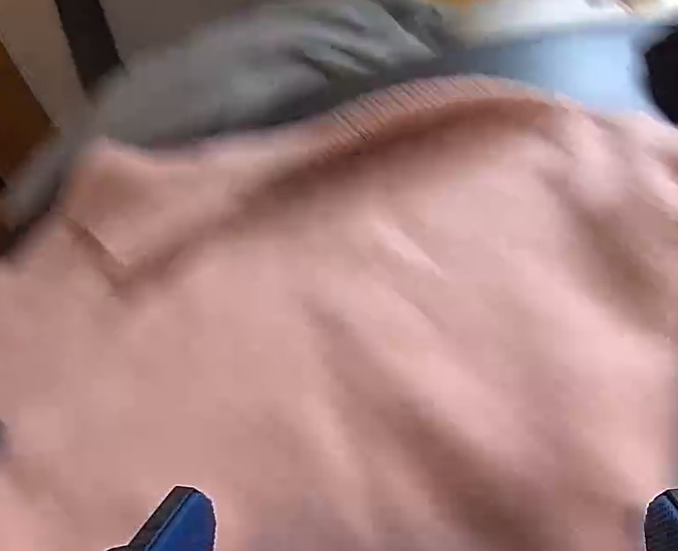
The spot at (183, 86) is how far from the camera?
Close to 76.4 cm.
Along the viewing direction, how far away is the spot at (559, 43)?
The depth is 38.6 cm.
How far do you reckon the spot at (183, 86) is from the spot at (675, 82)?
They're about 67.6 cm apart.
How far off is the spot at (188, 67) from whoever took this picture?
78.2 cm from the camera.
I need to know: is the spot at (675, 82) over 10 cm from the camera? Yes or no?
Yes.
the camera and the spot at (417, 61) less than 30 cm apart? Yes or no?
No.
